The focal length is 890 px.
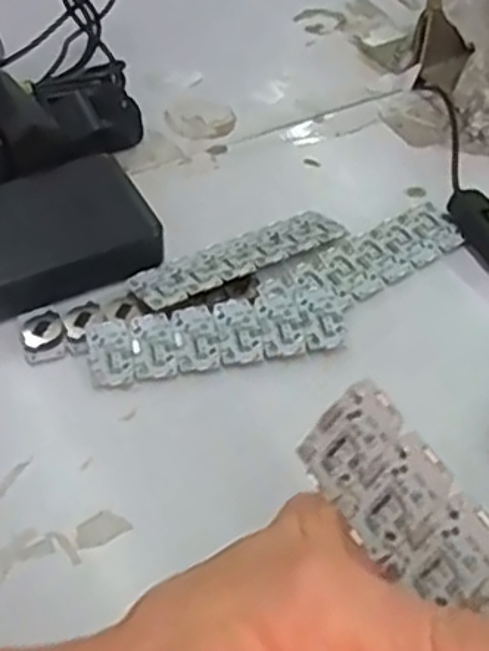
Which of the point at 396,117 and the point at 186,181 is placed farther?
the point at 396,117

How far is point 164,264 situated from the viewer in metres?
0.40

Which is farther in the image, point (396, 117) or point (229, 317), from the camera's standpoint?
point (396, 117)

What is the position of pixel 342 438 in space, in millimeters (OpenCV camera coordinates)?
(24, 28, 232)

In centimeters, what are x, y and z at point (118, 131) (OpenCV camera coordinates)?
(-6.9, -10.7, 47.6)

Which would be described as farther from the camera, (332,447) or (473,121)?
(473,121)

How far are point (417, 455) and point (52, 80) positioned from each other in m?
0.37

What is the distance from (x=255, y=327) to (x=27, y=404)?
9.9cm

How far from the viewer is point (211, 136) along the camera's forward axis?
1.650ft

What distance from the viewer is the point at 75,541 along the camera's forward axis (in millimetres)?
320

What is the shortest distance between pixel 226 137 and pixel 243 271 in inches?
5.24

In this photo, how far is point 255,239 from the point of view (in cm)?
42.0

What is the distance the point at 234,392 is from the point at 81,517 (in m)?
0.08

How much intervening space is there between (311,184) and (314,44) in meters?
0.17

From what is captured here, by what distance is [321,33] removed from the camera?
595 mm

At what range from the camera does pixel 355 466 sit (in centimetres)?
22.8

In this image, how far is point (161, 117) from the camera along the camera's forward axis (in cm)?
52.0

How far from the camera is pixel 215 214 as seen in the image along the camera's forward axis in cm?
43.2

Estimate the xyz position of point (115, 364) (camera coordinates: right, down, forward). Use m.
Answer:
(-0.053, 0.016, 0.366)

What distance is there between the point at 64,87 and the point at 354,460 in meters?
0.34

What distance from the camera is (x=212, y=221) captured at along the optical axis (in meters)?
0.43

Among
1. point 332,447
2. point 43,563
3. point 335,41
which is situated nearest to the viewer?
point 332,447

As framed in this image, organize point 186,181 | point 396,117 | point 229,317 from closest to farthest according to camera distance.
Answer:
point 229,317, point 186,181, point 396,117
